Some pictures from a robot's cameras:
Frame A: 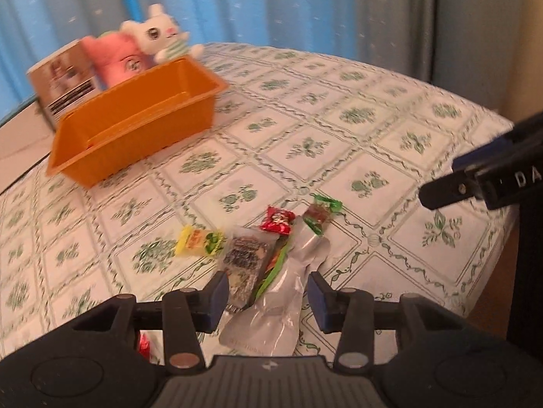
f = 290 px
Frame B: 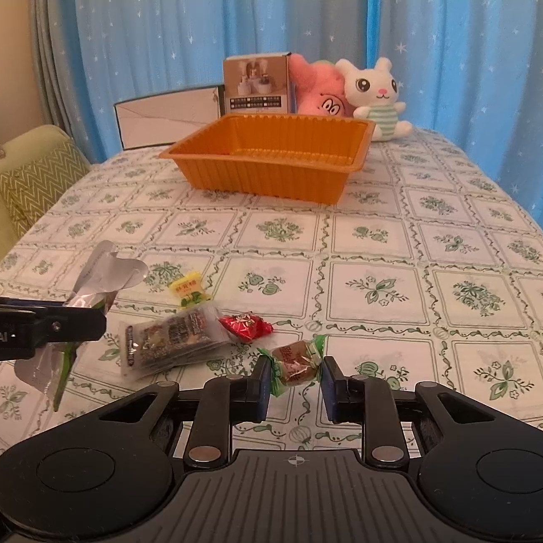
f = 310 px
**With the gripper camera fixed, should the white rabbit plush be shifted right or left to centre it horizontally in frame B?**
Left

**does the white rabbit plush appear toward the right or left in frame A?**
Left

